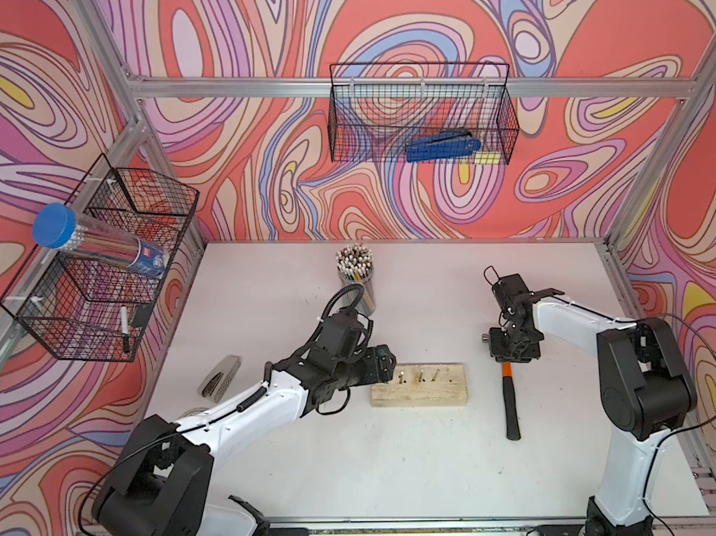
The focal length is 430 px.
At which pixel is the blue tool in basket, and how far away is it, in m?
(463, 143), 0.879 m
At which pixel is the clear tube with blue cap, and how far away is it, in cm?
(59, 225), 62.6 cm
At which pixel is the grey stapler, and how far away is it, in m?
(216, 381), 0.926 m
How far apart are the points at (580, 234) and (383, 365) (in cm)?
81.4
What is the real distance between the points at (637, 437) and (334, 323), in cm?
43.7
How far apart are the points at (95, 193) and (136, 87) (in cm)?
26.9
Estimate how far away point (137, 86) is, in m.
0.893
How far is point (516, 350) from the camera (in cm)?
86.8
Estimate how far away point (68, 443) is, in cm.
76.0
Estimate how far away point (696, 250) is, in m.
0.935
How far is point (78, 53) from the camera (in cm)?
78.8
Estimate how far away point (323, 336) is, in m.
0.680
